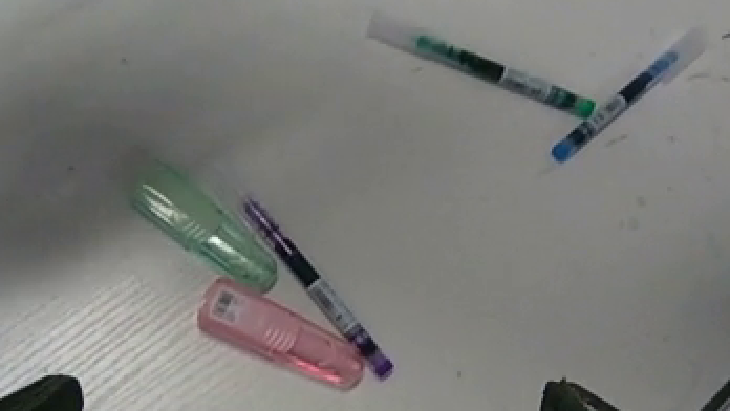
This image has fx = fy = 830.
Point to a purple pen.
(315,288)
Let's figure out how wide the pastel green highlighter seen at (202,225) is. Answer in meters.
~0.028 m
